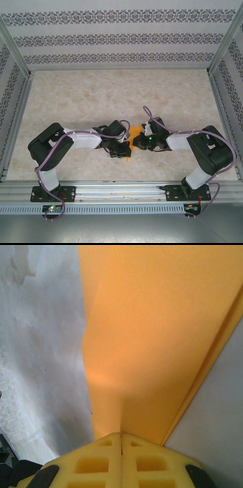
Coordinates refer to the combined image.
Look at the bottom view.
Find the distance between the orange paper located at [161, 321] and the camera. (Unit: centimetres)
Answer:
About 6.2 centimetres.
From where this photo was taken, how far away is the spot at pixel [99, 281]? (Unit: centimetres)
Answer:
About 7.9 centimetres.
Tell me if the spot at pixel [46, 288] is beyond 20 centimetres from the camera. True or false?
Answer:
False.
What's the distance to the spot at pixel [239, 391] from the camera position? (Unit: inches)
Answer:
About 2.0 inches.
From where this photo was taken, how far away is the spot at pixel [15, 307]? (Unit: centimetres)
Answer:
About 16.6 centimetres.
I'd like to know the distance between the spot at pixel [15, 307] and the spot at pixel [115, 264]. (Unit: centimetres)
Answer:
About 13.0 centimetres.
